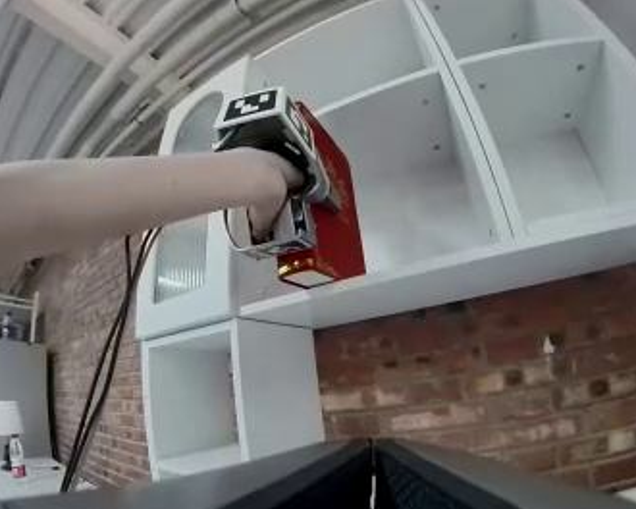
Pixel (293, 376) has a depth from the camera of 52 centimeters.
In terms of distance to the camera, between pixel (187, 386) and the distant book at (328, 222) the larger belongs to pixel (187, 386).
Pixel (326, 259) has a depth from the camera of 35 centimeters.
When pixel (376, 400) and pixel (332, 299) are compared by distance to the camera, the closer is pixel (332, 299).
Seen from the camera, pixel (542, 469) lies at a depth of 36 centimeters.
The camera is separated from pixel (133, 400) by 104 centimeters.
